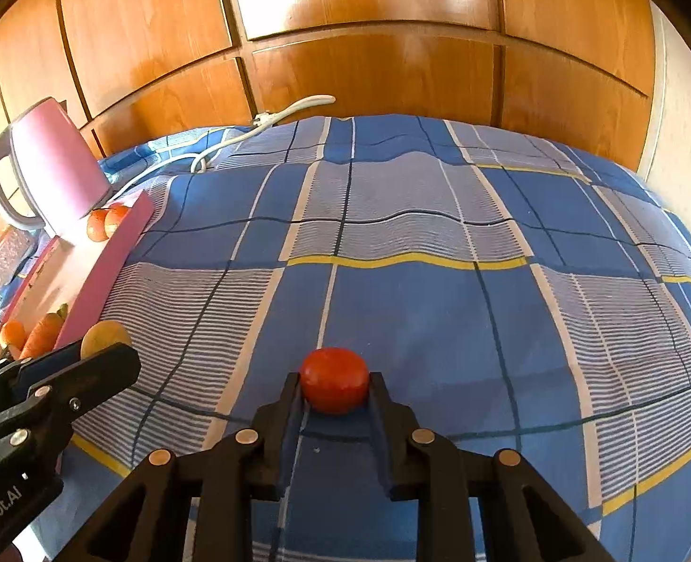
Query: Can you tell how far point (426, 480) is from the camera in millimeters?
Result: 59 millimetres
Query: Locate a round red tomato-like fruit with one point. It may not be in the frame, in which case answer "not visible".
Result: (335, 380)
